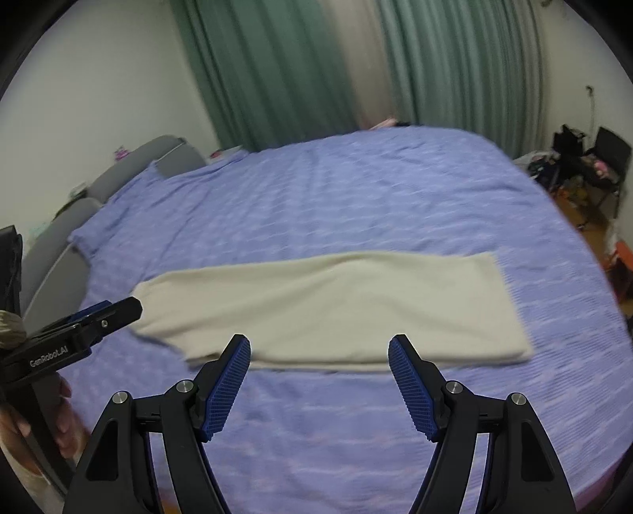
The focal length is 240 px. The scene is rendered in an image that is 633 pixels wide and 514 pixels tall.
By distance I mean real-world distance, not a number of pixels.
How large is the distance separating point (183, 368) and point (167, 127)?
6.981 feet

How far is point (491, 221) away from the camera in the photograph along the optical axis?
51.9 cm

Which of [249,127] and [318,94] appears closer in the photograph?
[318,94]

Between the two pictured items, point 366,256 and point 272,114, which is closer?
point 366,256

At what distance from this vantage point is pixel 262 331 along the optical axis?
44.5 centimetres

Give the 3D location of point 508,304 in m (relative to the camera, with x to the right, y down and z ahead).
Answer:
(0.352, 0.061, 0.352)

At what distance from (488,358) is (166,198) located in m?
1.27

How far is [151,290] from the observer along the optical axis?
1.939 ft

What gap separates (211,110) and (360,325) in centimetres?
253.3

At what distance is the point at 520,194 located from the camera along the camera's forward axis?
583 mm

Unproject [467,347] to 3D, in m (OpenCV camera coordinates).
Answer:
(0.237, 0.122, 0.326)

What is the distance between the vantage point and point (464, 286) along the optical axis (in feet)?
1.33

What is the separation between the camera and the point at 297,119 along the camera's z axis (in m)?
1.93

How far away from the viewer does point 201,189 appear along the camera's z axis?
41.85 inches

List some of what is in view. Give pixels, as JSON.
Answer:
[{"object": "chair", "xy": [586, 170]}, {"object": "grey headboard", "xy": [79, 222]}]

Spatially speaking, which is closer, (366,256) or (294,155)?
(366,256)

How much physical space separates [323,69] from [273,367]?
2182 millimetres

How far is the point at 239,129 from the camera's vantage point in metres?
2.00
